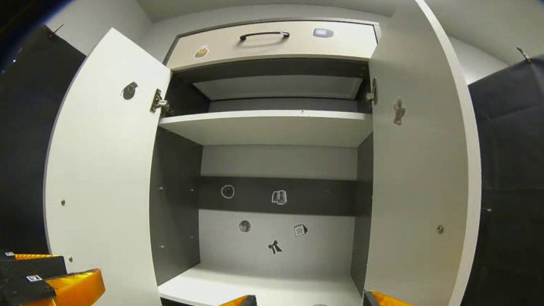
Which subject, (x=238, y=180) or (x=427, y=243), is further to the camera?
(x=238, y=180)

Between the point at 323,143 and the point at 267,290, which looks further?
the point at 323,143

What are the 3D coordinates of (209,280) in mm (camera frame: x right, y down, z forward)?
(-183, 374, 510)

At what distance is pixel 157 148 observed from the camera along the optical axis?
0.504 m

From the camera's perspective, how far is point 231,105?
75.7cm

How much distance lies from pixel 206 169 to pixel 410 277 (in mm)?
695

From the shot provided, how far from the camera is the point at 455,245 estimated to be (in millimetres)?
118

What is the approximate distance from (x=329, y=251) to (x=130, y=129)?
645 mm

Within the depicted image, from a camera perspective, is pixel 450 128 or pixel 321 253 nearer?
pixel 450 128

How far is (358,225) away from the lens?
1.829ft

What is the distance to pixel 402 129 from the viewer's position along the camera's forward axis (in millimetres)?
265

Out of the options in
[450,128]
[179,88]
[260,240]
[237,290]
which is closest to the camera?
[450,128]

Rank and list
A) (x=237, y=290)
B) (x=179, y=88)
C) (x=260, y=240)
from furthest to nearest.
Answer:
(x=260, y=240), (x=179, y=88), (x=237, y=290)

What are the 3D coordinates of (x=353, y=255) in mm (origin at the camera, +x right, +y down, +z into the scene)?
(234, 333, 572)

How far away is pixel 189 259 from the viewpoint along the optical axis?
60.6 cm

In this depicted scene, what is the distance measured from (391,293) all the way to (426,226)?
12.7cm

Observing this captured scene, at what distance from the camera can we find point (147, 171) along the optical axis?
1.505 feet

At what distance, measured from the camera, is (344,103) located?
69.3 centimetres

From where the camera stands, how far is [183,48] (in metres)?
0.523

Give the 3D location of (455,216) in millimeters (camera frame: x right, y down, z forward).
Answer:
(141, 49, 128)

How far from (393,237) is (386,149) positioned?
0.157 m

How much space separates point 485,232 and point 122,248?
49.79 inches

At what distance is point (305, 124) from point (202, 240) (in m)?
0.538
